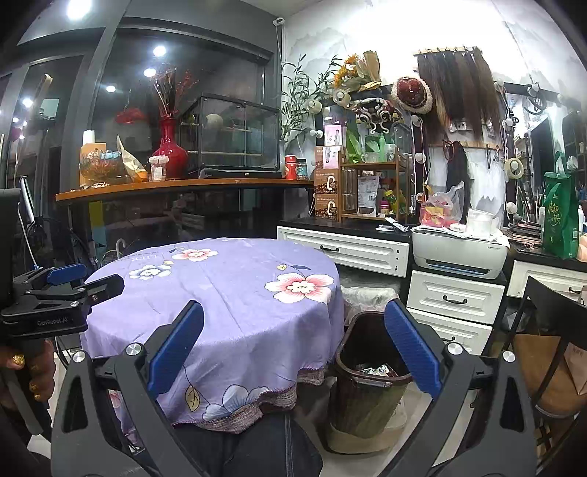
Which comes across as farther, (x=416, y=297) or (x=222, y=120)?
(x=222, y=120)

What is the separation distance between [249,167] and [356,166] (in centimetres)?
64.1

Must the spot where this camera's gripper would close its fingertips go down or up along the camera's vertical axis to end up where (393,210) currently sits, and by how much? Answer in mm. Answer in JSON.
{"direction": "up", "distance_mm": 186}

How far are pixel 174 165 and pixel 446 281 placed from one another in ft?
4.792

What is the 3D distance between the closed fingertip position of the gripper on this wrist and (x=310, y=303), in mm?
302

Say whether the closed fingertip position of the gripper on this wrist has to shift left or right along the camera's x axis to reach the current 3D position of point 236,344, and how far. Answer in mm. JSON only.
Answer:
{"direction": "left", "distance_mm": 86}

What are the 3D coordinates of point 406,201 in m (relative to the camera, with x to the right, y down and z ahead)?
(0.606, -0.191, 1.099)

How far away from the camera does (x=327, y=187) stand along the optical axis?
4.586 feet

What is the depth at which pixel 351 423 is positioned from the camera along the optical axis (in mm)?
458

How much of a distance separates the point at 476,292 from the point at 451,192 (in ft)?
1.499

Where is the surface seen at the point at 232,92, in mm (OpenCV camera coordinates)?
(-532, -1261, 1617)

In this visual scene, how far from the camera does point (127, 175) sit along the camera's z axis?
0.835 metres

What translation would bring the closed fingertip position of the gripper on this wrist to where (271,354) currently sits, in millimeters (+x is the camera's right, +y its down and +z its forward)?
(-36, 151, 198)

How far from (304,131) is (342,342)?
5.111 ft

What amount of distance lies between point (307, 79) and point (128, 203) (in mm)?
1747

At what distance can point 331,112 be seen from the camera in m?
1.389

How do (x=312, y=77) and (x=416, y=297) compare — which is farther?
(x=312, y=77)

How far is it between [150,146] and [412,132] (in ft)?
5.652

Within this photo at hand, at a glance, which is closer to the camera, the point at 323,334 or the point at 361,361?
the point at 323,334

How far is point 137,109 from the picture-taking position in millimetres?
1244

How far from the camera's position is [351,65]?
1.139 meters

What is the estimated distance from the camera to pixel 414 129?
1008 millimetres

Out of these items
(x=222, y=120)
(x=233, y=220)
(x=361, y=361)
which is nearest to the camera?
(x=361, y=361)

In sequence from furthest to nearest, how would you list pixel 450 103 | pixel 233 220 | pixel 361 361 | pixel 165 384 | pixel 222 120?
1. pixel 233 220
2. pixel 222 120
3. pixel 450 103
4. pixel 361 361
5. pixel 165 384

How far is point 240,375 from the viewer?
292 millimetres

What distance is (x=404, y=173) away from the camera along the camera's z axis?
3.596 ft

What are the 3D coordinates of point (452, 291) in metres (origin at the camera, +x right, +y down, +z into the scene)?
(0.639, 0.217, 0.729)
